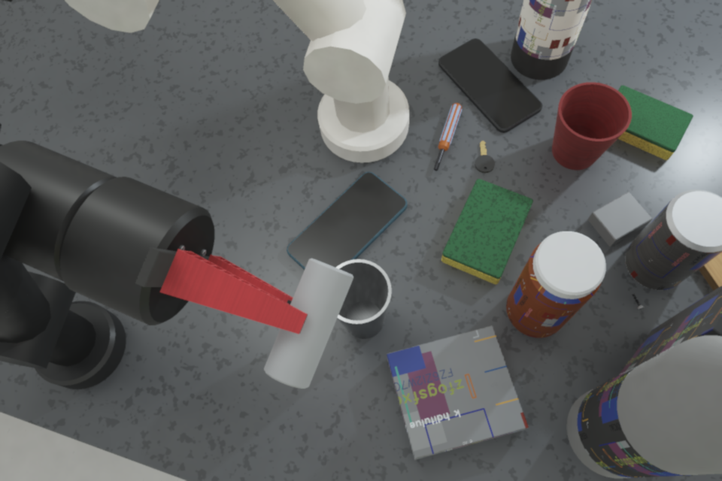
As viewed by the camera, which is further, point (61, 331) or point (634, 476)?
point (61, 331)

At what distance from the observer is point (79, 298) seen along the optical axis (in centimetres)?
69.5

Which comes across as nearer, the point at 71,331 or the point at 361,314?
the point at 71,331

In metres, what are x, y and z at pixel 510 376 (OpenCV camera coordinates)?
(0.153, 0.139, 0.599)

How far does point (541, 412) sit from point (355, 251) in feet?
0.880

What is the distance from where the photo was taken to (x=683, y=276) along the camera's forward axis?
60.5 cm

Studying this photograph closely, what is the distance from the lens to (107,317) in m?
0.647

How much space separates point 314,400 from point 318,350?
1.020 ft

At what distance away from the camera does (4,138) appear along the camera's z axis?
31.29 inches

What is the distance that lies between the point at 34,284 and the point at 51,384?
0.806 ft

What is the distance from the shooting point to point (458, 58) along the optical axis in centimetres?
78.6

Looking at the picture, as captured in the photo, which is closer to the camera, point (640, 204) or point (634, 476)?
point (634, 476)

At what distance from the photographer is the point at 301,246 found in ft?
2.276

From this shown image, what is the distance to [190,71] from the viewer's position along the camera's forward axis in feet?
2.686

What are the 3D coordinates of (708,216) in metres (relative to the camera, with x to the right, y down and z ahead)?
(0.329, -0.023, 0.553)

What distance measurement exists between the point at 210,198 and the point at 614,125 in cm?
49.5

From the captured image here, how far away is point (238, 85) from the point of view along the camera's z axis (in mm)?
803
